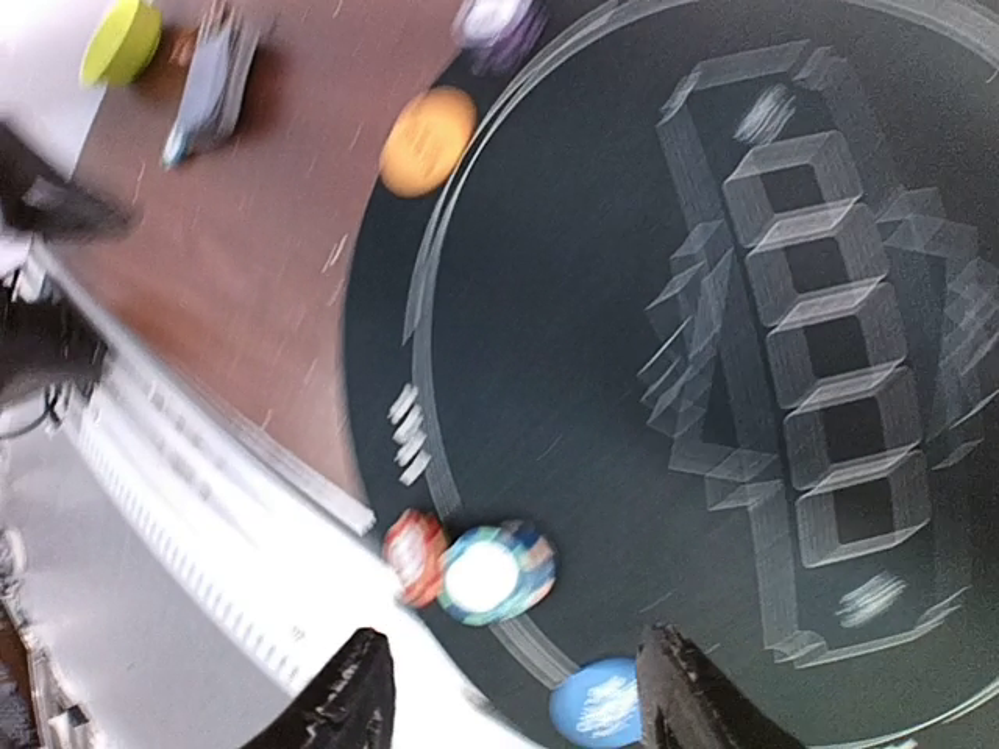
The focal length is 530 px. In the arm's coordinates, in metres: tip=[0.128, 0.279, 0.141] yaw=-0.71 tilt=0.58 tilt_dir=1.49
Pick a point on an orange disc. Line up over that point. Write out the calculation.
Orange disc: at (434, 125)
Spot straight below the gripper: (629, 512)
Gap right in the image: about -0.090 m
Gap up in the image: about 0.190 m
Image right, in the arm's axes = (cos(yaw), sin(yaw)) = (cos(-0.71), sin(-0.71)) = (0.758, -0.652)
Image up, in the arm's axes = (-sin(yaw), cos(yaw)) = (0.652, 0.758)
Move = gap right * image right + gap up * image up = -0.090 * (0.758, -0.652) + 0.190 * (0.652, 0.758) = (0.056, 0.203) m
Target = tip + move = (0.128, 0.279) + (0.056, 0.203) = (0.184, 0.482) m
Length of the move = sqrt(0.056^2 + 0.203^2) = 0.211 m
Lined up before the move (within 0.02 m)? 0.211 >= 0.02, so no
